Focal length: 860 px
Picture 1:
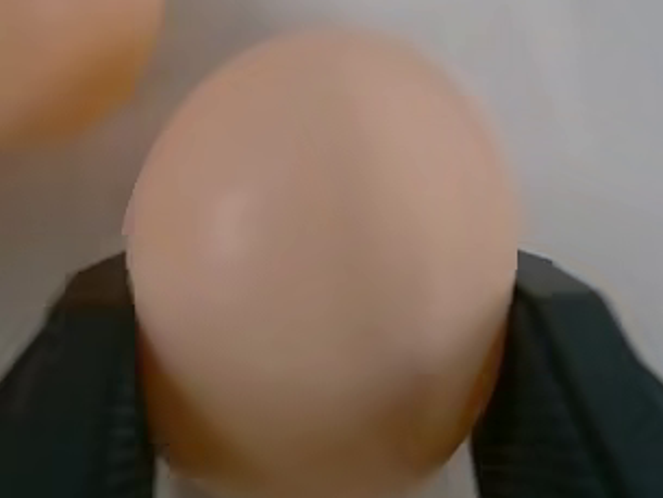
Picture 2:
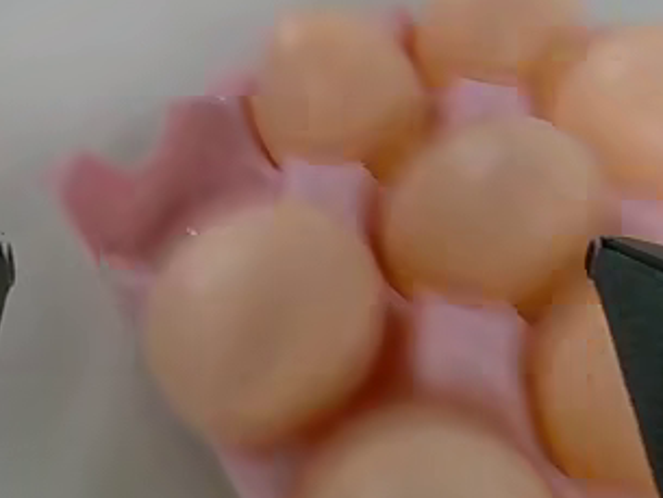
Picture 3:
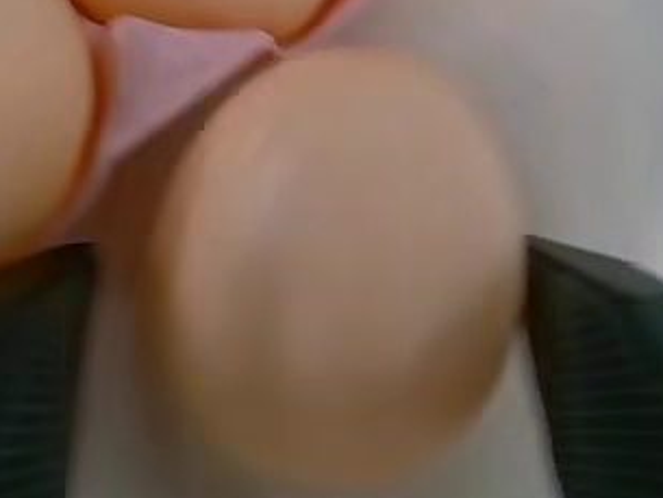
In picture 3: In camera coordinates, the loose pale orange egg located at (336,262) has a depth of 0.080 m.
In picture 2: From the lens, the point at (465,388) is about 0.143 m away.
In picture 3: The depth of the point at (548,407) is 0.089 m.
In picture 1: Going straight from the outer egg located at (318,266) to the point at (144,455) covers 0.023 m.
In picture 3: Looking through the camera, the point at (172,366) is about 0.087 m away.
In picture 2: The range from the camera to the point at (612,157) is 0.173 m.
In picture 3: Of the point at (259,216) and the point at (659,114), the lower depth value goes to the point at (259,216).
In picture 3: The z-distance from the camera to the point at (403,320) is 0.082 m.
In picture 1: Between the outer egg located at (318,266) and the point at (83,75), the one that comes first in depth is the outer egg located at (318,266).
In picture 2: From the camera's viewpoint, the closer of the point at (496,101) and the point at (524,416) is the point at (524,416).
